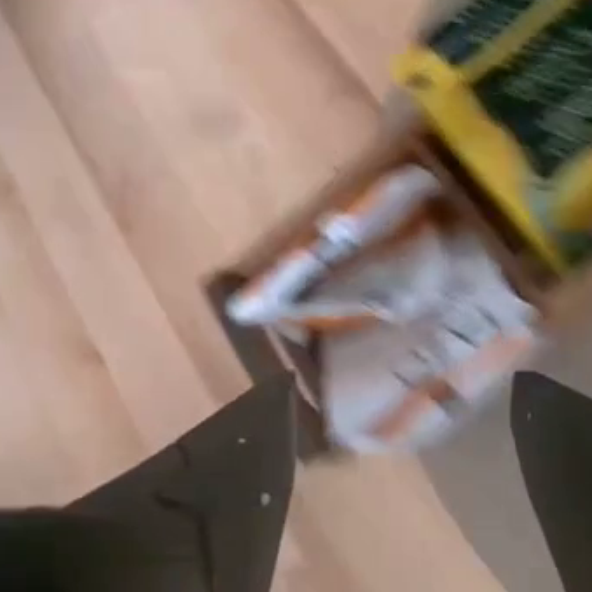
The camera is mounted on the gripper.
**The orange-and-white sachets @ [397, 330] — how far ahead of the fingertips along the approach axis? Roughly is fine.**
Close to 5 centimetres.

